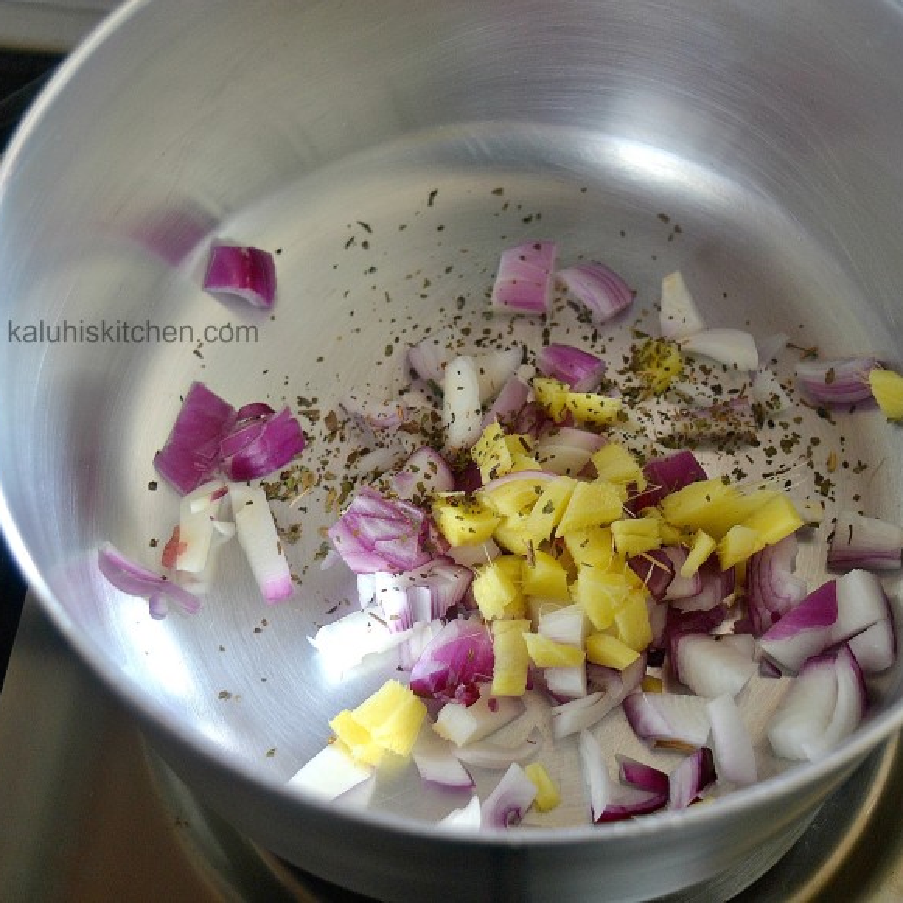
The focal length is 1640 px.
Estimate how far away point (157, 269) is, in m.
0.288
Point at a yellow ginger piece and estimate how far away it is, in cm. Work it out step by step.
Location: (381, 723)
Edges: (344, 745), (421, 701)
Size in the image = sqrt((421 - 344)^2 + (745 - 701)^2) = 89 px
True size: about 1.3 cm
Depth = focal length * true size / size in the image = 1640 * 1.3 / 89 = 24.0 cm
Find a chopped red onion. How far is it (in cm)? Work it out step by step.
Location: (261, 543)
Edges: (243, 487), (280, 600)
Size in the image = sqrt((280 - 243)^2 + (600 - 487)^2) = 119 px
True size: about 1.9 cm
Depth = focal length * true size / size in the image = 1640 * 1.9 / 119 = 26.2 cm
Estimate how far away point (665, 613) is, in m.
0.261
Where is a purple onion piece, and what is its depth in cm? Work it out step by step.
Location: (195, 439)
Edges: (176, 488), (212, 392)
Size in the image = sqrt((212 - 176)^2 + (488 - 392)^2) = 103 px
True size: about 1.7 cm
Depth = focal length * true size / size in the image = 1640 * 1.7 / 103 = 27.1 cm
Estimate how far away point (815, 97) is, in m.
0.279
